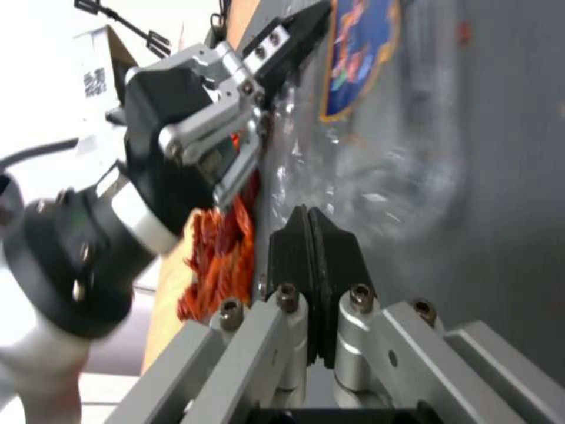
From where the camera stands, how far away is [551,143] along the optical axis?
0.277ft

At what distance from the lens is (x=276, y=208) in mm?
234

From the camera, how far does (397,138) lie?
5.45 inches

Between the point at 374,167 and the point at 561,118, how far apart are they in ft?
0.242

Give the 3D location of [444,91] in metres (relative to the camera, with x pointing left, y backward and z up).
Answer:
(-0.069, -0.120, 0.040)

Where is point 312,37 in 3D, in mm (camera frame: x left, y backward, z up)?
(-24, -217, 103)

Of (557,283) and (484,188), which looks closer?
(557,283)

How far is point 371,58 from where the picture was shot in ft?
0.545

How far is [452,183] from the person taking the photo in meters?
0.109

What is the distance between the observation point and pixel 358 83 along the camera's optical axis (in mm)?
172

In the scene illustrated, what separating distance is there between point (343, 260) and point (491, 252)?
0.049 meters

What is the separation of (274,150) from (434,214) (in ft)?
0.547

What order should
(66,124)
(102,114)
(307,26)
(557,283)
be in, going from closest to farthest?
(557,283) < (102,114) < (307,26) < (66,124)

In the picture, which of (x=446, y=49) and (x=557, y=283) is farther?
(x=446, y=49)

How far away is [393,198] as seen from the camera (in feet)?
0.440

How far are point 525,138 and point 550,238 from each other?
0.025 meters

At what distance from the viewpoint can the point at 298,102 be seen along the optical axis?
0.773 feet

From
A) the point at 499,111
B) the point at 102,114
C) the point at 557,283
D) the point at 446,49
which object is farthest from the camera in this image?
the point at 102,114

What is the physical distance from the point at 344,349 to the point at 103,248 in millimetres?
131

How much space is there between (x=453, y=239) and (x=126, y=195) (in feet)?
0.505

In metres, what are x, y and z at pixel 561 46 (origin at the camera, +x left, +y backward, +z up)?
(-0.086, -0.087, 0.039)

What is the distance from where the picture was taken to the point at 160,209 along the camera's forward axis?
15.3cm

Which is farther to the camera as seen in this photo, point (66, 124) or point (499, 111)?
point (66, 124)
